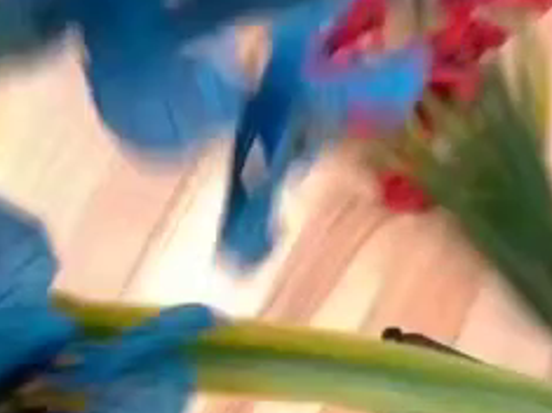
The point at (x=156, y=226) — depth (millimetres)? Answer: 320 mm
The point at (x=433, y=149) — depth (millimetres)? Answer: 356 mm
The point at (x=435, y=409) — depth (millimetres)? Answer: 94 mm
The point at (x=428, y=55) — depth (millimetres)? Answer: 350 mm
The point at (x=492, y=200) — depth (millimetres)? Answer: 365 mm
